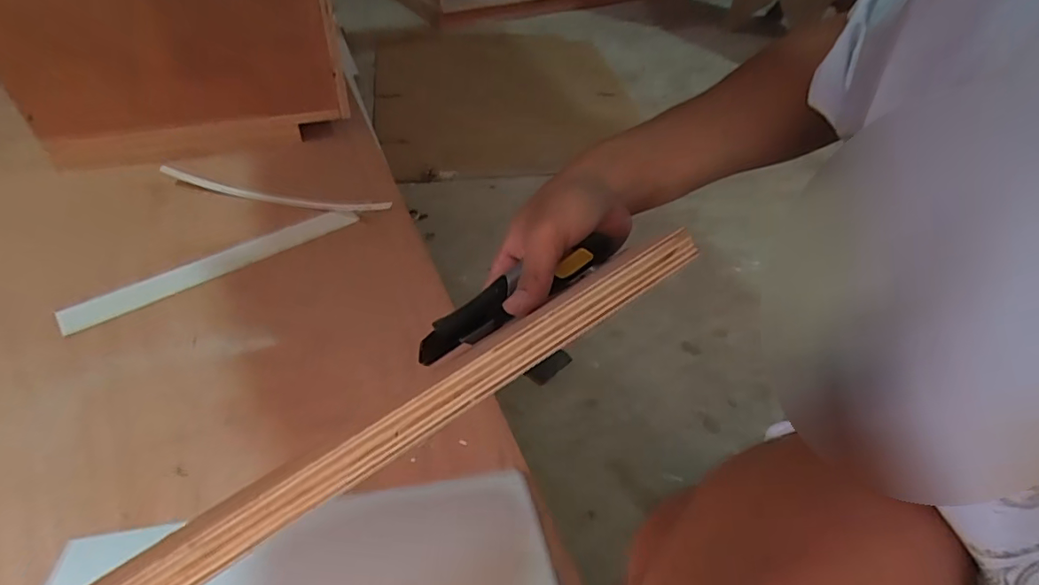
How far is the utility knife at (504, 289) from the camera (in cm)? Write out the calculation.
Opposite edges: (418, 362), (623, 238)
Real size parallel to the image plane ≈ 16.7 cm
Size in the image = √((623 - 418)² + (362 - 238)²) = 240 px
Focal length ≈ 530 px
Depth = focal length × real size / size in the image = 530 × 16.7 / 240 = 36.9 cm
